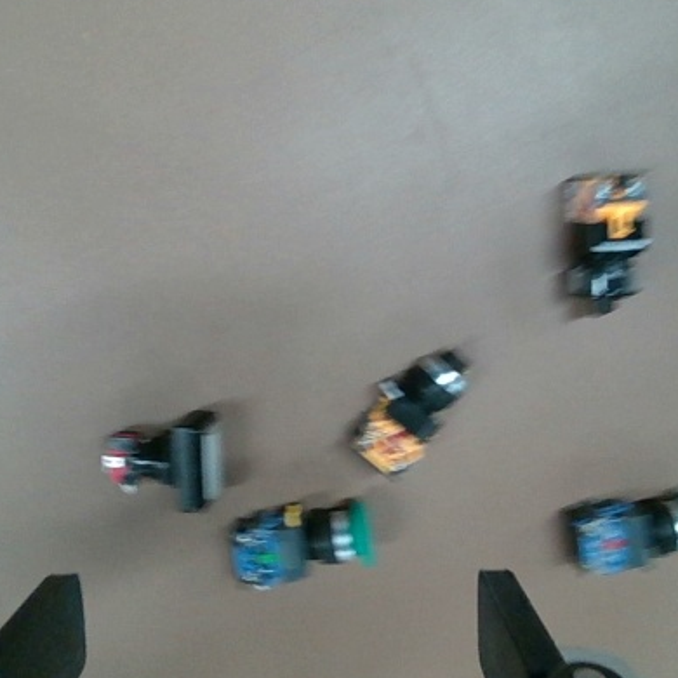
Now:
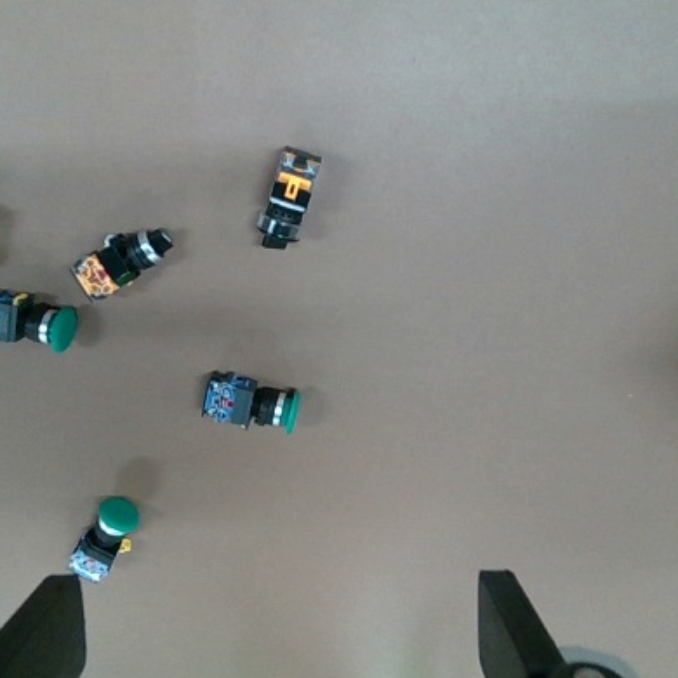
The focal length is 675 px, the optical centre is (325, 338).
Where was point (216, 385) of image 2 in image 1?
[586, 525]
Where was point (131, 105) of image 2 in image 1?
[355, 206]
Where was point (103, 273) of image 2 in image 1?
[400, 437]
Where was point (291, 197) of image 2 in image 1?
[619, 235]
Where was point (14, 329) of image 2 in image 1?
[304, 558]
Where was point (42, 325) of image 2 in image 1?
[338, 538]
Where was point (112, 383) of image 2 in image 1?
[436, 577]
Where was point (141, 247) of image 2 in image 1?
[438, 381]
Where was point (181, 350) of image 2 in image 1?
[514, 496]
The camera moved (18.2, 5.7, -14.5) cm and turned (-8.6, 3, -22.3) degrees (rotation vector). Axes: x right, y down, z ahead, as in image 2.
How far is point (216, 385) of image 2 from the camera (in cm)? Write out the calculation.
Same point in image 1: (586, 525)
Lens distortion: small
Without the rotation = (586, 525) rotated by (8.6, -3, 22.3) degrees = (472, 493)
Parallax in x = 472 - 216 = 256 px
Pixels from centre = 472 - 325 = 147 px
Depth = (focal length · move right - pixels from centre · move ahead) / parallax = (675 · 18.2 - 147 · (-14.5)) / 256 = (12285 - (-2131.5)) / 256 = 14416.5 / 256 = 56.3 cm
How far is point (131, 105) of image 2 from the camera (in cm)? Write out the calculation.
Same point in image 1: (355, 206)
Lens distortion: small
Without the rotation = (355, 206) rotated by (8.6, -3, 22.3) degrees = (391, 116)
Parallax in x = 391 - 131 = 260 px
Pixels from centre = 391 - 325 = 66 px
Depth = (focal length · move right - pixels from centre · move ahead) / parallax = (675 · 18.2 - 66 · (-14.5)) / 260 = (12285 - (-957)) / 260 = 13242 / 260 = 50.9 cm
